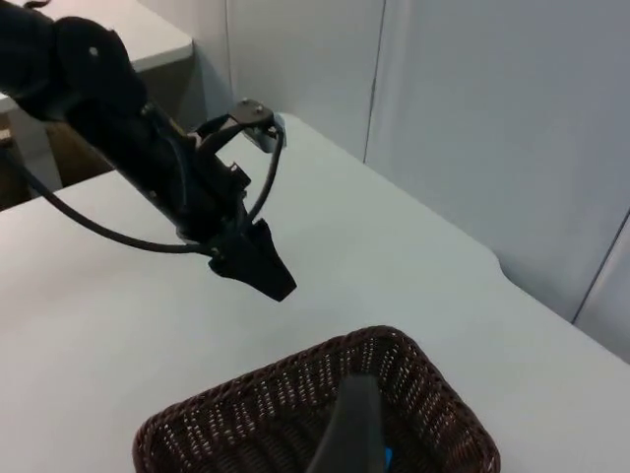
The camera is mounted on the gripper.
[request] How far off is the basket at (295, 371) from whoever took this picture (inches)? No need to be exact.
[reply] It's roughly 24in from the lens.
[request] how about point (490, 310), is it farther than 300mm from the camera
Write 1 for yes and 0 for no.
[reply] 1
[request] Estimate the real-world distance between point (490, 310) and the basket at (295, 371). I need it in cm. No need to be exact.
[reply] Best guess: 30cm.
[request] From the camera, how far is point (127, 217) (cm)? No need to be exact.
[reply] About 85cm from the camera.
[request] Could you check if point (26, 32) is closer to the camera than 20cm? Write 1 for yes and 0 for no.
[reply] 0
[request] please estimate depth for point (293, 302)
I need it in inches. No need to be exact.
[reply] Depth: 30in.
